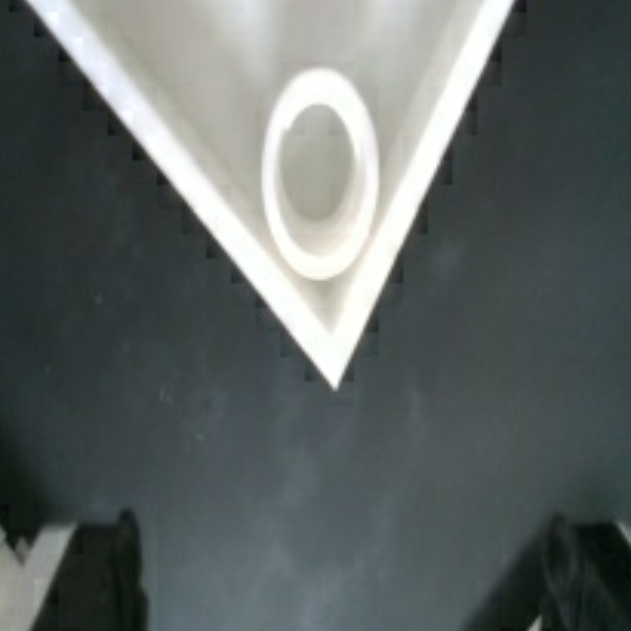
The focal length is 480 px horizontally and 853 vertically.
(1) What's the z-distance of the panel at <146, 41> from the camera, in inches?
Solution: 5.8
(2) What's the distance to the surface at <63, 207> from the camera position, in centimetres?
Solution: 15.8
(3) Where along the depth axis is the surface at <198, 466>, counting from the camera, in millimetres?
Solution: 175
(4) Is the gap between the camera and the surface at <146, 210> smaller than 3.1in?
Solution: no
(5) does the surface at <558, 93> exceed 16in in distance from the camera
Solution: no
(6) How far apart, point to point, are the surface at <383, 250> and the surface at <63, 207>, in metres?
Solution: 0.104
